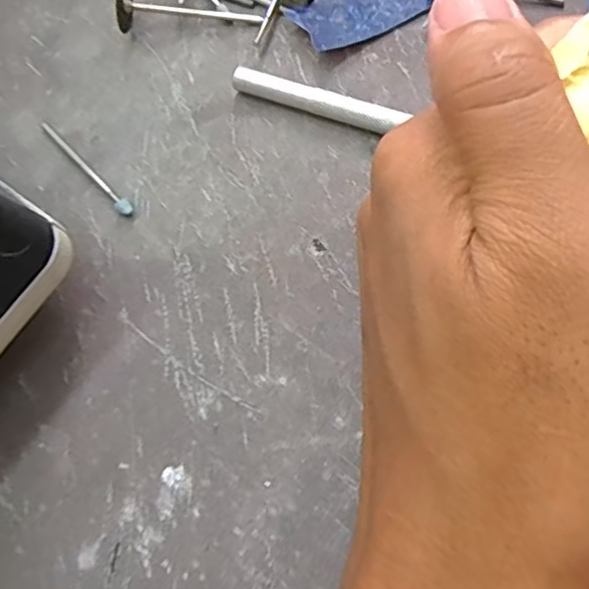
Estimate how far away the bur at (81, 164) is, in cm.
19.4
